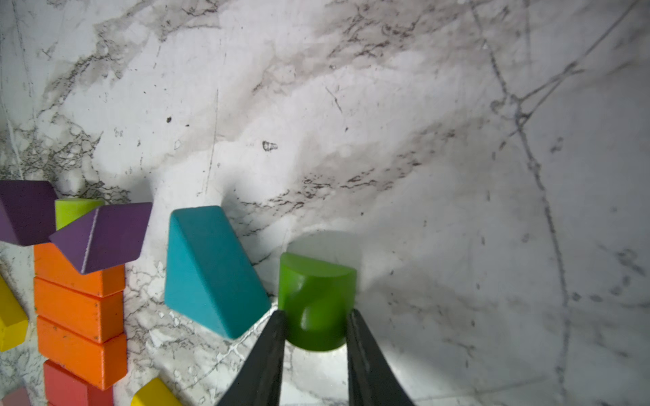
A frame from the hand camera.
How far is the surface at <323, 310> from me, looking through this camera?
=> The depth of the surface at <323, 310> is 0.088 m.
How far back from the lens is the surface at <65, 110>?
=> The distance from the camera to the surface at <65, 110> is 0.180 m.
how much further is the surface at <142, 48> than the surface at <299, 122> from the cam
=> With the surface at <299, 122> set to zero depth, the surface at <142, 48> sits at 0.037 m.
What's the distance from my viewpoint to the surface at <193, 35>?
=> The image puts the surface at <193, 35> at a depth of 0.128 m.
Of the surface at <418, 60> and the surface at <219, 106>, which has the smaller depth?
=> Comparing how far the surface at <418, 60> and the surface at <219, 106> are from the camera, the nearer is the surface at <418, 60>.
